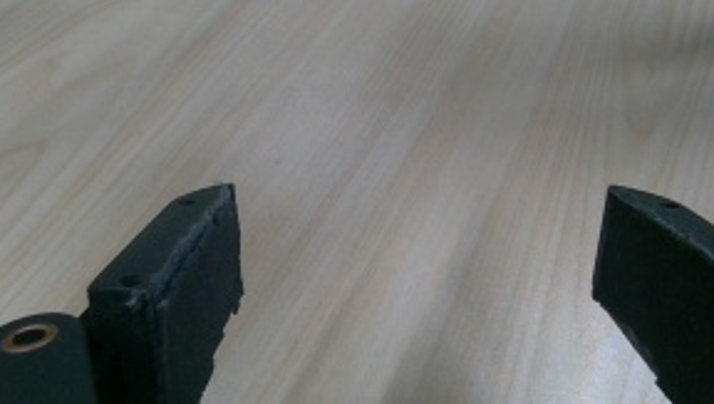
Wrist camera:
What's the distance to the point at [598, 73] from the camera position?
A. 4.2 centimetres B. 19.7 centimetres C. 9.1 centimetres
B. 19.7 centimetres
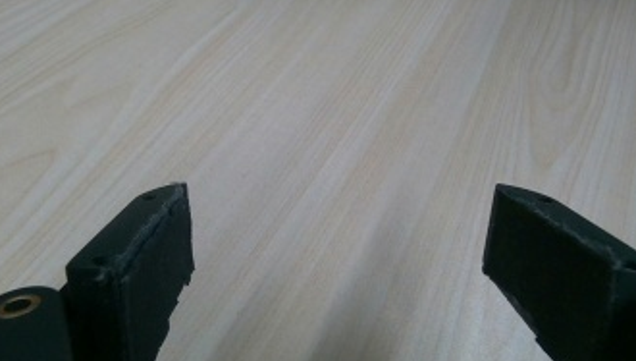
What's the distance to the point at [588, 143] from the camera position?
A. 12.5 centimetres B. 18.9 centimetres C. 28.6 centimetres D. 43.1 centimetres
B. 18.9 centimetres
